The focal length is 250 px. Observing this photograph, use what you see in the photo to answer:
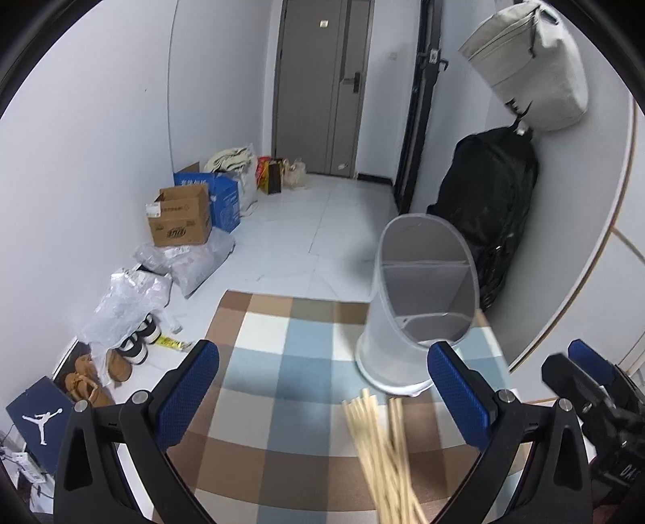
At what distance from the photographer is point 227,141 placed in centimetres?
152.6

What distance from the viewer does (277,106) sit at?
2.01m

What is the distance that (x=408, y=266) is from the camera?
22.5 cm

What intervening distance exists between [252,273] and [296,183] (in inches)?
44.80

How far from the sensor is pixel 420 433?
0.727 ft

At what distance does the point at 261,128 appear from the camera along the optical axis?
2062 mm

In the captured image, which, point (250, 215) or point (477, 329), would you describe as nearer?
point (477, 329)

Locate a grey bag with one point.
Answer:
[532, 65]

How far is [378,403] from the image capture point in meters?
0.25

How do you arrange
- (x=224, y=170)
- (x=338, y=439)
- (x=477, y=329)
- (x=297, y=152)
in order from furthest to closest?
(x=297, y=152) > (x=224, y=170) > (x=477, y=329) > (x=338, y=439)

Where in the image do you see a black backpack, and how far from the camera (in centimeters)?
[488, 226], 36.3 centimeters

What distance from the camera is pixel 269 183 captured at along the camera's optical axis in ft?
5.85

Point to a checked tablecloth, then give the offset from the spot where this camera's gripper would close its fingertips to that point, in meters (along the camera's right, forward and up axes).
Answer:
(290, 403), offset (-0.034, 0.117, -0.107)

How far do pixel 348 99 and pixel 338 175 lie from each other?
0.80 m

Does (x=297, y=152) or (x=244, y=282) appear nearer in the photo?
(x=244, y=282)

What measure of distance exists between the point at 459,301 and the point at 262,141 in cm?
249.4

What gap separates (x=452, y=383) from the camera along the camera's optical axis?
0.08 metres

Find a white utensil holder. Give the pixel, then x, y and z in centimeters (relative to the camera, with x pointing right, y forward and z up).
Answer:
(415, 306), at (10.1, 25.4, -3.4)

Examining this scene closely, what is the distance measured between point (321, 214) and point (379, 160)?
109.2 cm

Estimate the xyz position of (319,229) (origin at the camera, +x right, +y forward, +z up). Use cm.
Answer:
(-1.7, 145.4, 27.1)

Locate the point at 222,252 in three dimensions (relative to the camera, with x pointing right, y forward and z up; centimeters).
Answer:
(-46.1, 108.9, 10.5)
